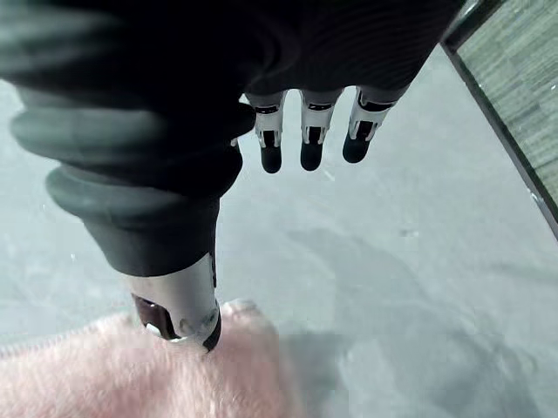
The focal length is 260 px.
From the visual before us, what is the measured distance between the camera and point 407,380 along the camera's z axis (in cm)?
23.7

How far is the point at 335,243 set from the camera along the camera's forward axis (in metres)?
0.28

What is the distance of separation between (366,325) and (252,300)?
0.12m

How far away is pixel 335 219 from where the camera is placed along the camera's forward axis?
0.29 metres

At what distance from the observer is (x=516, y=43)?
572 mm

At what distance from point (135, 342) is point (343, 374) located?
160 mm

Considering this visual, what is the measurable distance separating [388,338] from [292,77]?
257 millimetres

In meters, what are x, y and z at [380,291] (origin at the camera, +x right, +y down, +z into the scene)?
(0.111, 0.076, 0.272)

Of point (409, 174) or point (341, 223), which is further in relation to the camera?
point (409, 174)

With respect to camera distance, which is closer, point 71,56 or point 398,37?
point 71,56

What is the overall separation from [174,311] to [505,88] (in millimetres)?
825

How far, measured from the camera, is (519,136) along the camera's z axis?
56.8cm

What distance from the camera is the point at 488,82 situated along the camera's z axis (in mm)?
624

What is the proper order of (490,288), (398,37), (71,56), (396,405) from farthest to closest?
1. (490,288)
2. (396,405)
3. (398,37)
4. (71,56)

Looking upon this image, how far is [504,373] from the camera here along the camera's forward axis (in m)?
0.29

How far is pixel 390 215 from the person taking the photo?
0.34 metres

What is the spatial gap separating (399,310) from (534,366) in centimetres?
22.0

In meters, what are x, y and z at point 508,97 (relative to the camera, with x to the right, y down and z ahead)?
(0.529, -0.270, 0.587)

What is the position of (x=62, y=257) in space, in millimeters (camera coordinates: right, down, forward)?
(-139, 26, 173)

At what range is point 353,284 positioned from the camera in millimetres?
262

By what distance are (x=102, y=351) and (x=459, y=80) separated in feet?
3.14

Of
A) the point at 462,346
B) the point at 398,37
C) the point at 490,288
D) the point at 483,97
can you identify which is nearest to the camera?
the point at 398,37

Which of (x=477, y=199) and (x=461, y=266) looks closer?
(x=461, y=266)
